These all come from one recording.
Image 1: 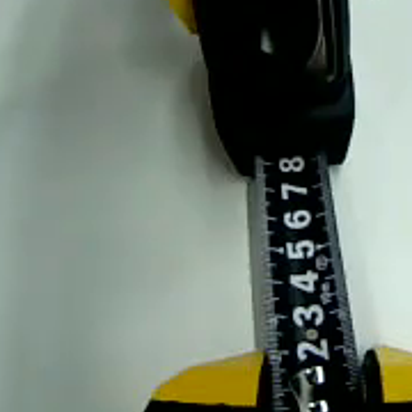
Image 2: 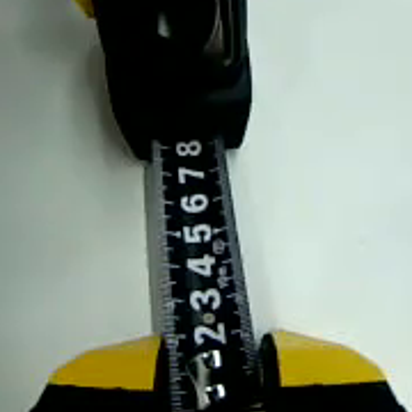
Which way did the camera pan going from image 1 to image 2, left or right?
Right
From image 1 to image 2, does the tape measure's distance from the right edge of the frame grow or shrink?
Grow
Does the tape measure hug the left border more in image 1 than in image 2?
No
